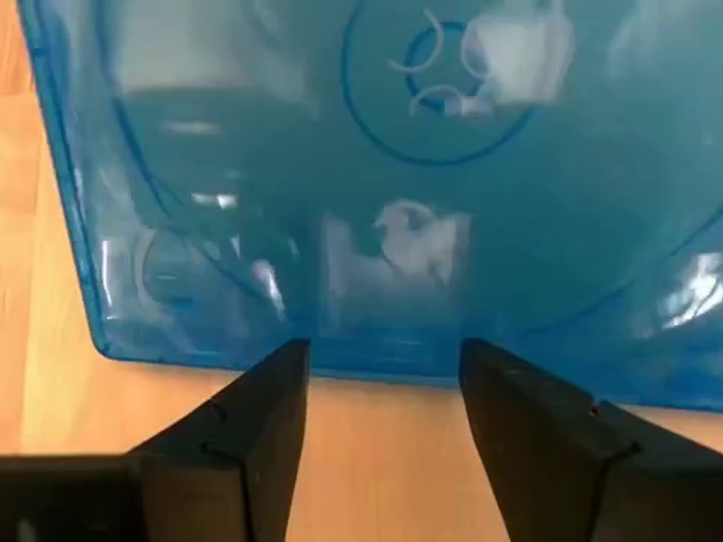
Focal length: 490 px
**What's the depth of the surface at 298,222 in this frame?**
0.091 m from the camera.

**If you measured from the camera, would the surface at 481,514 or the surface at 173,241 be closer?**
Closer: the surface at 173,241

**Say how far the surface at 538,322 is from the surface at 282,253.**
Approximately 0.055 m.

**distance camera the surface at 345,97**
Maybe 0.078 m.

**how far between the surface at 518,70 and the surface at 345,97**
0.027 m or so.

